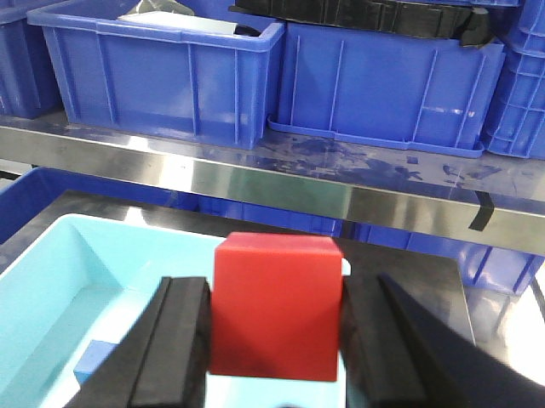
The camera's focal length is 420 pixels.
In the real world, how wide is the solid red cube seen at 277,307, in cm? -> around 3.3 centimeters
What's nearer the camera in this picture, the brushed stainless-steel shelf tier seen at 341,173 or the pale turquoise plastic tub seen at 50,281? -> the pale turquoise plastic tub
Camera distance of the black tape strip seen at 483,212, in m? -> around 0.536 meters
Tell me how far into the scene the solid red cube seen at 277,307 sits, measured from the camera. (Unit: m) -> around 0.108 meters
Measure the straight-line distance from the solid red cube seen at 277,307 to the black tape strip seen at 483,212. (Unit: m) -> around 0.503 meters
